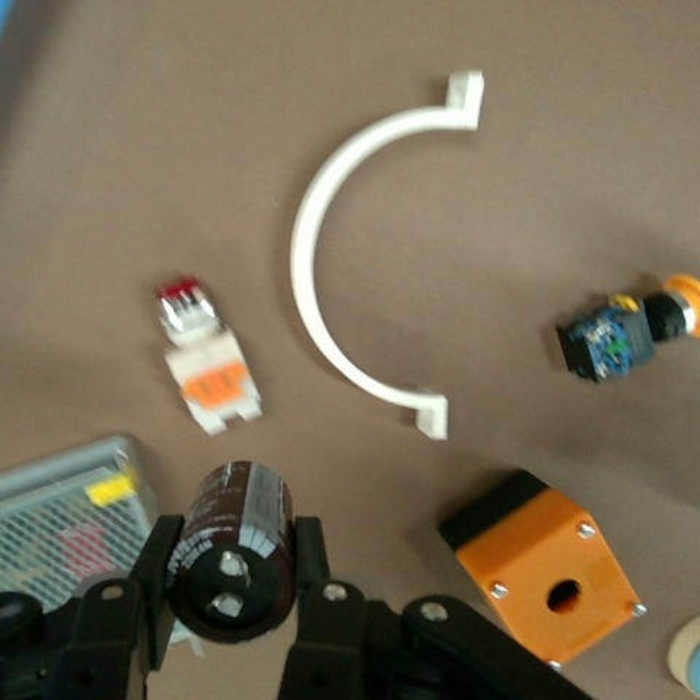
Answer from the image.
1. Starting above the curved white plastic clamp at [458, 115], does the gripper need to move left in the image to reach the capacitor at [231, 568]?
Yes.
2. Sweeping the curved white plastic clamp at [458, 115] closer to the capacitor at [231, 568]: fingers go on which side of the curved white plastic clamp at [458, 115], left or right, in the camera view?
Right.
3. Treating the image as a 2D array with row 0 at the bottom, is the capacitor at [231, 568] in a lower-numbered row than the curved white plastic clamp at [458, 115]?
Yes.
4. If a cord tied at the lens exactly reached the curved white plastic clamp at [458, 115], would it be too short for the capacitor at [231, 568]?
No.
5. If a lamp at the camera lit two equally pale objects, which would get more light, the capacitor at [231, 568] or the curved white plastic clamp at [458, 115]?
The capacitor.
